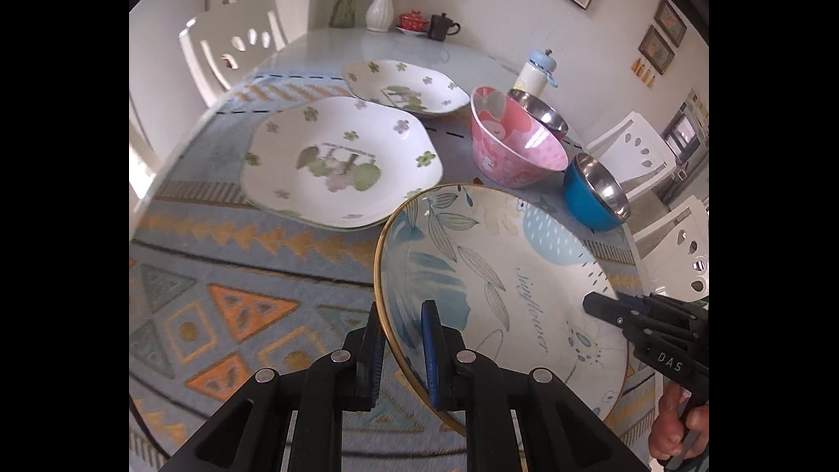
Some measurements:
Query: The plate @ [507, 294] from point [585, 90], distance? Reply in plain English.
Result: They're about 1241 mm apart.
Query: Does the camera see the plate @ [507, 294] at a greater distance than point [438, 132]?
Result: no
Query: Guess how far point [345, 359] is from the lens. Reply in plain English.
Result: It's 74 mm away.
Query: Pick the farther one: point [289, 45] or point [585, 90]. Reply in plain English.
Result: I'd go with point [585, 90].
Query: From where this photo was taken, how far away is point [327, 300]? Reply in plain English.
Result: I'd say 174 mm.
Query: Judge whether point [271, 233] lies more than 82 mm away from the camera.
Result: yes
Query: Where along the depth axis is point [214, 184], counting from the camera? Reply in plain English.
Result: 195 mm or so.
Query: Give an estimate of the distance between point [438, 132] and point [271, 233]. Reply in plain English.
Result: They're about 249 mm apart.
